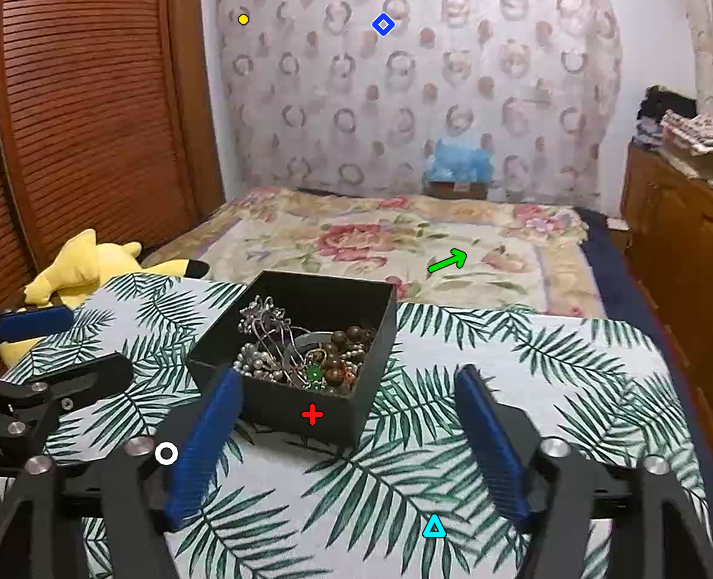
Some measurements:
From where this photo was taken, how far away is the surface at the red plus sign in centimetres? 23.3 cm
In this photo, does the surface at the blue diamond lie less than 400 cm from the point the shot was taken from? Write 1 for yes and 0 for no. 1
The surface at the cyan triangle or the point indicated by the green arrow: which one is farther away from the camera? the point indicated by the green arrow
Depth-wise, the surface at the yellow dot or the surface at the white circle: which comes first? the surface at the white circle
